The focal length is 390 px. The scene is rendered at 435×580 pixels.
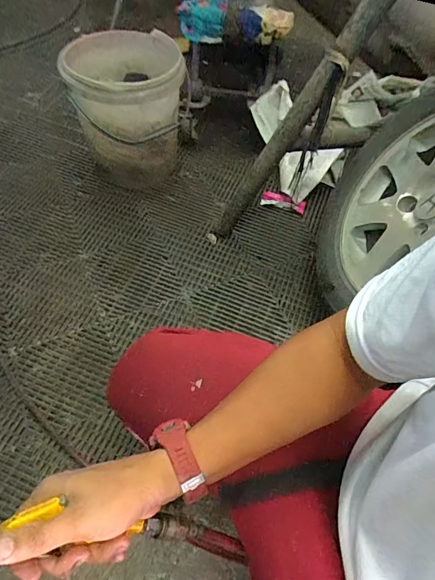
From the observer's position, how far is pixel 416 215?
0.724 m

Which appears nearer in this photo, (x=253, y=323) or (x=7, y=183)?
(x=253, y=323)

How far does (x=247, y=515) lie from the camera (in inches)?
16.81

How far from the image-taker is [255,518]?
0.426m

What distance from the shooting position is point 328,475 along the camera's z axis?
44.6 cm

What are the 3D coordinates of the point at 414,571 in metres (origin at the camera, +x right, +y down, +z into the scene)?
(0.160, 0.229, 0.315)

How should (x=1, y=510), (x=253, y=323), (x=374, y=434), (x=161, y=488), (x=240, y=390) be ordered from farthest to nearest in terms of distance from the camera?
(x=253, y=323)
(x=1, y=510)
(x=374, y=434)
(x=240, y=390)
(x=161, y=488)

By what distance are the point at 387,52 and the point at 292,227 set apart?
947 mm

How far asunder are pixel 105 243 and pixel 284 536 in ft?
2.618

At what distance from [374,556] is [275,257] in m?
0.759

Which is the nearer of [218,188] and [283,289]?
[283,289]

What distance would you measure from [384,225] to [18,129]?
3.672 ft

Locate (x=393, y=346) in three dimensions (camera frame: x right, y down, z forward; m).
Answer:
(0.144, 0.047, 0.317)

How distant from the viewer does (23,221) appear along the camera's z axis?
1045mm

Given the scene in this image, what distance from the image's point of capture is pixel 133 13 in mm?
1507

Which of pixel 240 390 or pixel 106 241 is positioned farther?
pixel 106 241

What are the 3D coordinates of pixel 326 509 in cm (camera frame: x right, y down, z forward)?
(12.1, 24.5, 43.2)

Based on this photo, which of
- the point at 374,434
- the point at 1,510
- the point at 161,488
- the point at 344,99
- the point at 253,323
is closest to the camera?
the point at 161,488

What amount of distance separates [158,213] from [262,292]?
37.0 cm

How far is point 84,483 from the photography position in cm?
33.3

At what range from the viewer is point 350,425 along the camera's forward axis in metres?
0.475

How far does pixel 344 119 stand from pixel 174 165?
50.9 centimetres

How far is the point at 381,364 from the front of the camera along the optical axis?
339 mm
